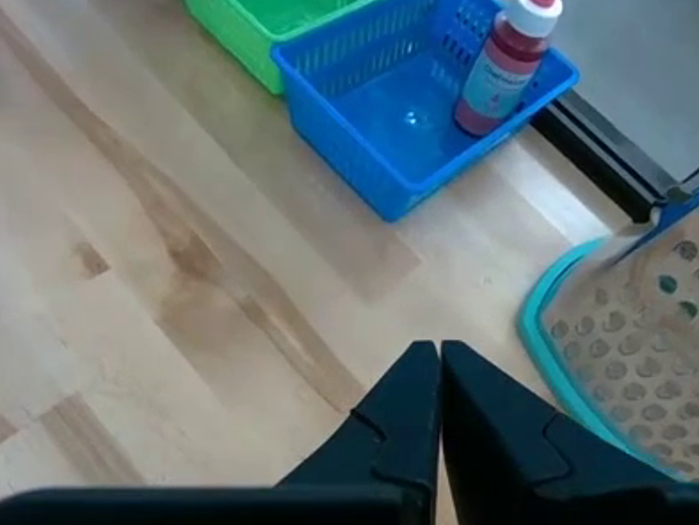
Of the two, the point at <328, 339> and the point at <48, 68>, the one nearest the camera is the point at <328, 339>.
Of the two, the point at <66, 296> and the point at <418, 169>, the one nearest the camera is the point at <66, 296>.
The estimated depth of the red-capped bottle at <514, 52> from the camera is 31.3 cm.
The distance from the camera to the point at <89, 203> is 30.9 cm.
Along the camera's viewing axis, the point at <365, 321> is 30.3 cm out.
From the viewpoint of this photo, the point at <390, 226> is 33.4 cm away.
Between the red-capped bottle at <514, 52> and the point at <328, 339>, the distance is 18.5 cm.
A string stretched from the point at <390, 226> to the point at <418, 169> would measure 4.4 cm.
